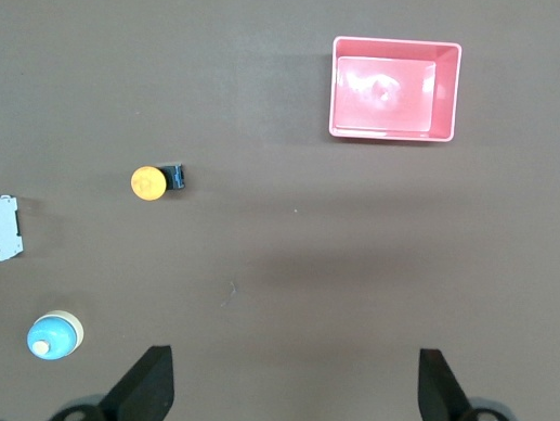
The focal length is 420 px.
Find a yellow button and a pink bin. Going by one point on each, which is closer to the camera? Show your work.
Yellow button: pixel (147, 182), depth ≈ 47.2 cm
Pink bin: pixel (393, 86), depth ≈ 54.0 cm
Comparison: 47.2 < 54.0
Closer: yellow button
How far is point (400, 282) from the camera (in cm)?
59.1
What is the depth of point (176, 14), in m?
0.513
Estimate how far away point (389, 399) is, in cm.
62.5
